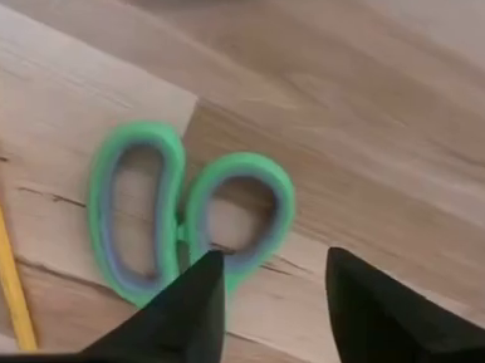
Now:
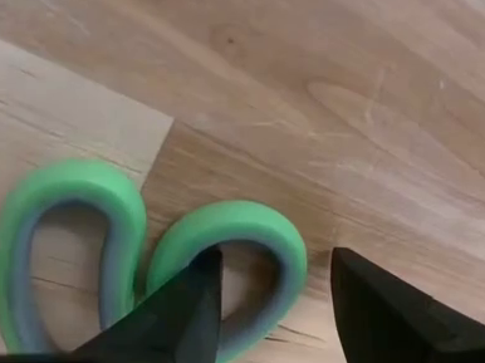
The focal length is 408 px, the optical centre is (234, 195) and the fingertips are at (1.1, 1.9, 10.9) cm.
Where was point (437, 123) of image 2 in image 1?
[382, 99]
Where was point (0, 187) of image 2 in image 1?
[94, 141]
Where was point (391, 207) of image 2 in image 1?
[356, 161]
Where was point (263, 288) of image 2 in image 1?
[263, 223]
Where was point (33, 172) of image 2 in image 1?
[114, 131]
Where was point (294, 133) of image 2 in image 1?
[278, 106]
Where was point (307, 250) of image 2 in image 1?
[295, 193]
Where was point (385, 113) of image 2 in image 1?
[343, 92]
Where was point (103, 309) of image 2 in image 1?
[155, 228]
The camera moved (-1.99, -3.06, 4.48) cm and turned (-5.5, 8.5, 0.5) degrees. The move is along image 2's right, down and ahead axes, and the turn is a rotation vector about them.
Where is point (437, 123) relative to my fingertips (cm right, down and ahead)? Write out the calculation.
Same point in image 1: (382, 99)
Lens distortion: small
Without the rotation = (382, 99) rotated by (5.5, -8.5, -0.5) degrees = (319, 60)
Shift in x = 319 - 437 = -118 px
Pixels from centre = 319 - 234 = 85 px
Depth = (focal length * move right - pixels from centre * move ahead) / shift = (408 * (-1.99) - 85 * 4.48) / (-118) = (-811.92 - 380.8) / (-118) = -1192.72 / (-118) = 10.1 cm
Right of the camera = (x - centre x) * depth / focal length = (437 - 234) * 10.1 / 408 = 5.0 cm
Down from the camera = (y - centre y) * depth / focal length = (123 - 195) * 10.1 / 408 = -1.8 cm
Offset = (right, down, depth) - fingertips = (5.0, -1.8, 10.1) - (1.1, 1.9, 10.9) = (3.9, -3.7, -0.8) cm
If I closed now, would that point be between the fingertips? no
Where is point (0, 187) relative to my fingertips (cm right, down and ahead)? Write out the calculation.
Same point in image 1: (94, 141)
Lens distortion: small
Without the rotation = (94, 141) rotated by (5.5, -8.5, -0.5) degrees = (18, 97)
Shift in y = 97 - 187 = -90 px
Pixels from centre = 97 - 195 = -98 px
Depth = (focal length * move down - pixels from centre * move ahead) / shift = (408 * (-3.06) - (-98) * 4.48) / (-90) = (-1248.48 - (-439.04)) / (-90) = -809.44 / (-90) = 9.0 cm
Right of the camera = (x - centre x) * depth / focal length = (0 - 234) * 9.0 / 408 = -5.2 cm
Down from the camera = (y - centre y) * depth / focal length = (187 - 195) * 9.0 / 408 = -0.2 cm
Offset = (right, down, depth) - fingertips = (-5.2, -0.2, 9.0) - (1.1, 1.9, 10.9) = (-6.3, -2.1, -1.9) cm
If I closed now, would that point be between the fingertips? no
